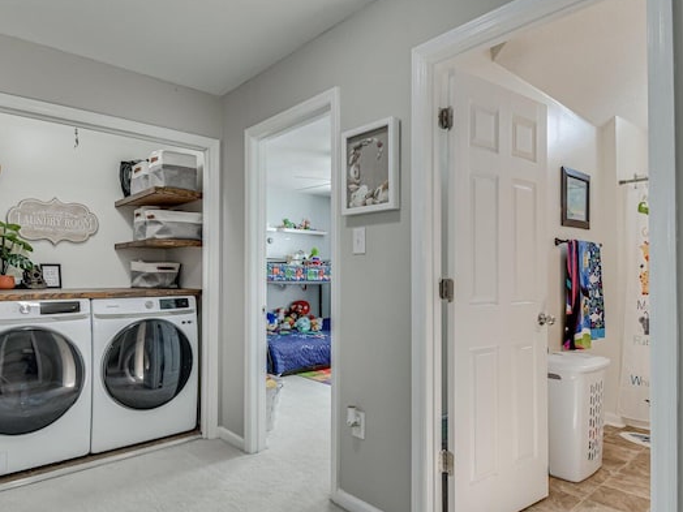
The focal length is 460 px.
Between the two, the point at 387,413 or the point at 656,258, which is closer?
the point at 656,258

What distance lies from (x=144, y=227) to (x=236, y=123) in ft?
3.40

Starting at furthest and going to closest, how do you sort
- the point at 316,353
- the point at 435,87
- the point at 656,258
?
1. the point at 316,353
2. the point at 435,87
3. the point at 656,258

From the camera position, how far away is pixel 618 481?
263cm

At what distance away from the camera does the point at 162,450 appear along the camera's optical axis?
2.99 m

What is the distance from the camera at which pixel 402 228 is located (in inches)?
79.9

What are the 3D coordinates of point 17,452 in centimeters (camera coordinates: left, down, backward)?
(182, 111, -251)

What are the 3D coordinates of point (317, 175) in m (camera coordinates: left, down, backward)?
(0.32, -1.04, -5.92)

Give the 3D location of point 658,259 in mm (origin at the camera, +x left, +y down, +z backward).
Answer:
(-873, 11, -1303)

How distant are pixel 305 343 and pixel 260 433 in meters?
2.45

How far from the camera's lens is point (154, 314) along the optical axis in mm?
3099

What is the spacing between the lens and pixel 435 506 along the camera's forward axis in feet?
6.26

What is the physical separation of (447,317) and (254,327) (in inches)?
57.5

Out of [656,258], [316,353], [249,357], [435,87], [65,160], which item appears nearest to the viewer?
[656,258]

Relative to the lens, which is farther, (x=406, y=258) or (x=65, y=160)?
(x=65, y=160)

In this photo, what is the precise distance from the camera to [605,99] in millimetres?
3400

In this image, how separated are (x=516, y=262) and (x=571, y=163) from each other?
1532 mm

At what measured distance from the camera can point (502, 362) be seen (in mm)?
2153

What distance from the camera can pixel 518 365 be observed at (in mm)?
2225

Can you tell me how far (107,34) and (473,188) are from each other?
6.85 ft

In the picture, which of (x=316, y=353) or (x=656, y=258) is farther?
(x=316, y=353)

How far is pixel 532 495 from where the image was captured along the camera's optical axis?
90.3 inches

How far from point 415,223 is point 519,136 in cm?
78
